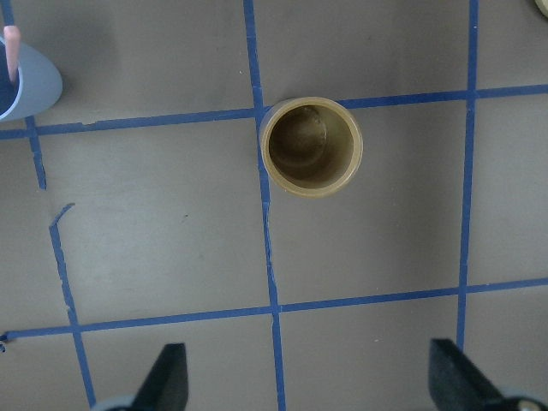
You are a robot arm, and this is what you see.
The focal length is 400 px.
(1) What's the depth to point (x=185, y=312), in centimeters?
Solution: 49.1
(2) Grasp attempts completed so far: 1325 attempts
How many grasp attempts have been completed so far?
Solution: So far, 1325 grasp attempts have been completed.
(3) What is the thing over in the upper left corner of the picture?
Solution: A pale blue-white cup-like container
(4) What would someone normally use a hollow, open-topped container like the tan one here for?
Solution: Holding drinks or small items
(5) Depth estimate for point (x=83, y=241), please. Report lengths in centimeters.
Solution: 46.1
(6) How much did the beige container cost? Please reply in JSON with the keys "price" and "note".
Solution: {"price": null, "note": "The price can't be told from the photo."}
(7) Any idea how far point (x=346, y=246) is from the point located at (x=311, y=146), in centimeters?
Solution: 13.0
(8) camera to the point located at (x=311, y=146) distance pls
Report lengths in centimeters.
Solution: 43.3
